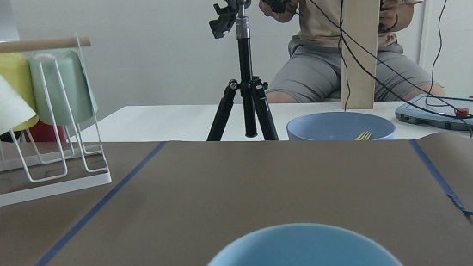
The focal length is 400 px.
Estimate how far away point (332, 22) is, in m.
1.509
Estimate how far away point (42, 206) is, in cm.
46.4
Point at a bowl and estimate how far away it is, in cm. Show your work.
Location: (339, 124)
Endpoints: (287, 125), (394, 125)
Apparent size = 394 - 287 = 107 px
Real size ≈ 19.5 cm
Depth = focal length · real size / apparent size = 400 · 19.5 / 107 = 72.9 cm
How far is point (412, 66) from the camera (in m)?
1.393
